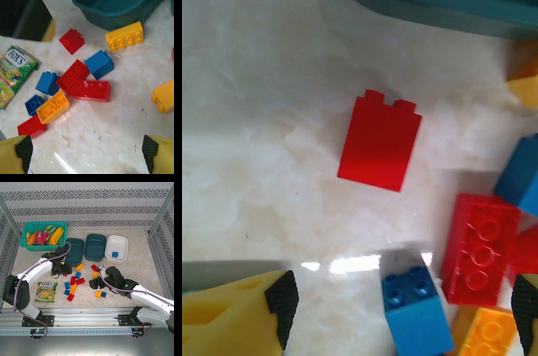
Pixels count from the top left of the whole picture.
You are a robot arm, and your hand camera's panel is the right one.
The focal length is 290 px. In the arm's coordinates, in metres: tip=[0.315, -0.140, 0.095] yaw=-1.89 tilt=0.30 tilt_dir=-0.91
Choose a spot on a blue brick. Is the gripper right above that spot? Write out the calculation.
Blue brick: pixel (414, 315)
Where the gripper would land: (381, 208)
Error right in the picture ~ 0.014 m
Error up in the picture ~ -0.053 m
Picture right, in the arm's axes = (cos(yaw), sin(yaw)) = (cos(-1.89), sin(-1.89)) = (-0.314, -0.949)
Picture up, in the arm's axes = (-sin(yaw), cos(yaw)) = (0.949, -0.314)
Move = error right * picture right + error up * picture up = 0.014 * (-0.314, -0.949) + (-0.053) * (0.949, -0.314) = (-0.055, 0.003) m
New position = tip + move = (0.315, -0.140) + (-0.055, 0.003) = (0.260, -0.137) m
Distance to move = sqrt((-0.055)**2 + 0.003**2) = 0.055 m
Lined up (within 0.02 m)? 0.055 >= 0.02, so no
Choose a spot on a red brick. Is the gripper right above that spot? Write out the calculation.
Red brick: pixel (379, 141)
Where the gripper would land: (381, 208)
Error right in the picture ~ -0.003 m
Error up in the picture ~ 0.042 m
Picture right, in the arm's axes = (cos(yaw), sin(yaw)) = (cos(-1.89), sin(-1.89)) = (-0.314, -0.949)
Picture up, in the arm's axes = (-sin(yaw), cos(yaw)) = (0.949, -0.314)
Move = error right * picture right + error up * picture up = -0.003 * (-0.314, -0.949) + 0.042 * (0.949, -0.314) = (0.041, -0.010) m
New position = tip + move = (0.315, -0.140) + (0.041, -0.010) = (0.356, -0.150) m
Distance to move = sqrt(0.041**2 + (-0.010)**2) = 0.042 m
Lined up (within 0.02 m)? 0.042 >= 0.02, so no
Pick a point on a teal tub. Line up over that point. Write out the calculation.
Teal tub: pixel (496, 15)
Where the gripper would land: (381, 208)
Error right in the picture ~ 0.032 m
Error up in the picture ~ 0.087 m
Picture right, in the arm's axes = (cos(yaw), sin(yaw)) = (cos(-1.89), sin(-1.89)) = (-0.314, -0.949)
Picture up, in the arm's axes = (-sin(yaw), cos(yaw)) = (0.949, -0.314)
Move = error right * picture right + error up * picture up = 0.032 * (-0.314, -0.949) + 0.087 * (0.949, -0.314) = (0.073, -0.058) m
New position = tip + move = (0.315, -0.140) + (0.073, -0.058) = (0.388, -0.198) m
Distance to move = sqrt(0.073**2 + (-0.058)**2) = 0.093 m
Lined up before the move (within 0.02 m)? 0.093 >= 0.02, so no
